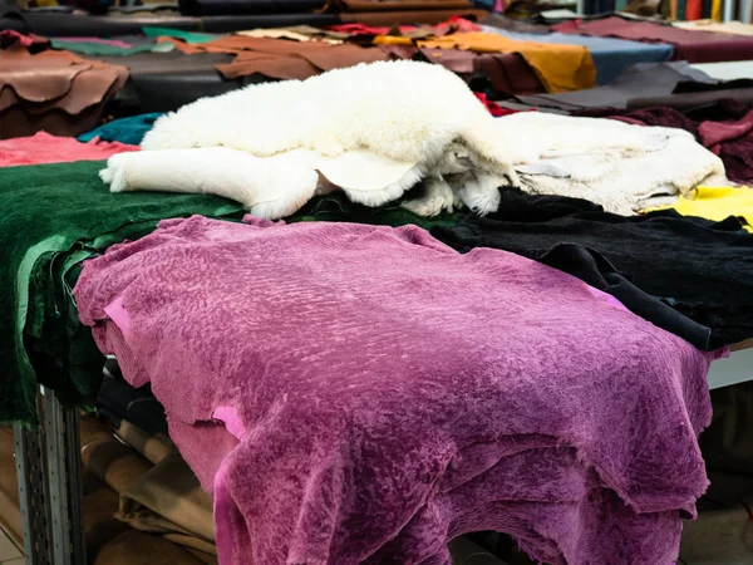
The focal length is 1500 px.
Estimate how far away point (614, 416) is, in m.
2.541
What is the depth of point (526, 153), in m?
3.281
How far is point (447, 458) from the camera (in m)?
2.418
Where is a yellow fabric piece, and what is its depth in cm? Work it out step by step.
Pixel: (535, 54)
Edges: (417, 42), (595, 74)
Apparent size = sqrt((595 - 417)**2 + (74 - 42)**2) = 181 px
Actual size ~ 58.0 cm
Distance = focal length * actual size / apparent size = 1500 * 58.0 / 181 = 480.7 cm
